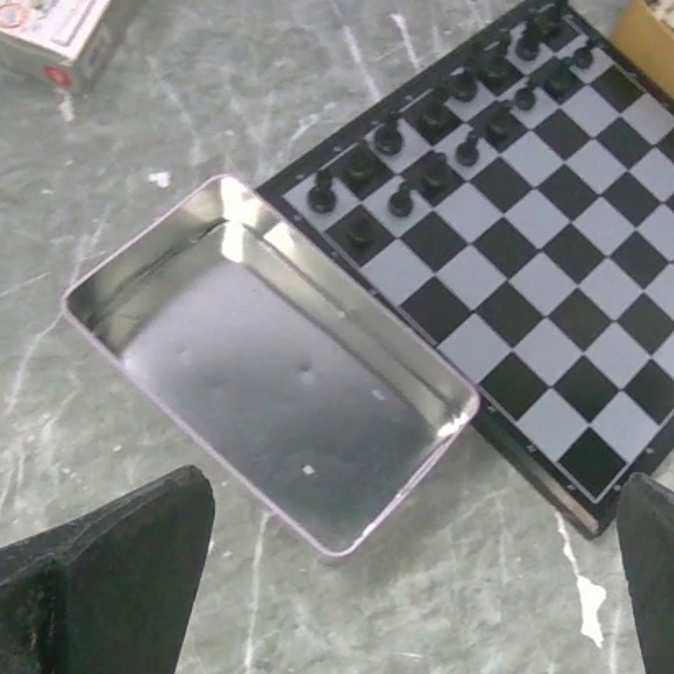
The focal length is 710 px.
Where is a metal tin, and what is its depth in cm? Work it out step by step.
Location: (246, 335)
Endpoints: (138, 236), (416, 486)
Apparent size = √((416 - 138)² + (486 - 236)²) = 374 px
Real size ≈ 20.1 cm
Distance = focal length · real size / apparent size = 710 · 20.1 / 374 = 38.2 cm
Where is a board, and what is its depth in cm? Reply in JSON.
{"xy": [594, 261], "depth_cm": 45.1}
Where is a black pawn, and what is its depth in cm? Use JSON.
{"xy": [318, 195], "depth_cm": 42.1}
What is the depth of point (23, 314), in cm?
38.6
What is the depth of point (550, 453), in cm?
40.7
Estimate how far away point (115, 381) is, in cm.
38.6
